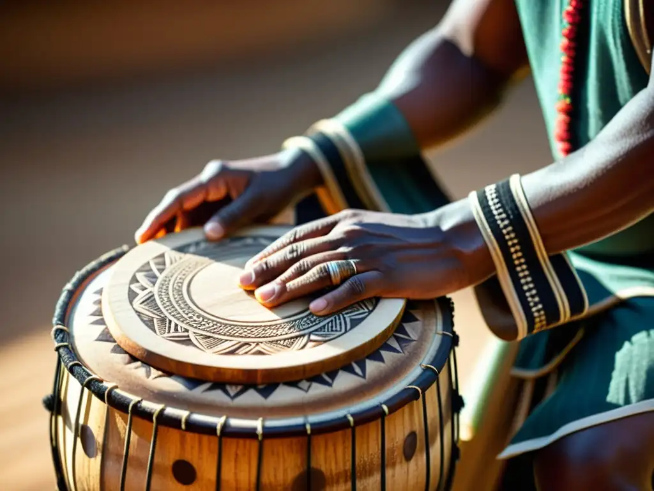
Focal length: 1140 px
Query: How far is the drum rim seen at (232,422) from the carved wooden drum top seen at (239,337)? A rough figure will do. Tell me briefly.
Result: Approximately 85 mm.
Query: What's the black and white beaded bracelet seen at (526,261)'s width? A rough figure will do. Tell me briefly.
Result: 64 mm or so.
Query: Measure longest side of the black and white beaded bracelet seen at (526,261). A rough figure will do. Tell me briefly.
Result: I'd guess 142 mm.
Query: What's your best estimate of how long the carved wooden drum top seen at (239,337) is? A rough figure will do. Tell me briefly.
Result: It measures roughly 311 mm.
Query: Which would the camera see as farther away: the drum rim or the black and white beaded bracelet seen at (526,261)? Tell me briefly.
Result: The black and white beaded bracelet, by depth.
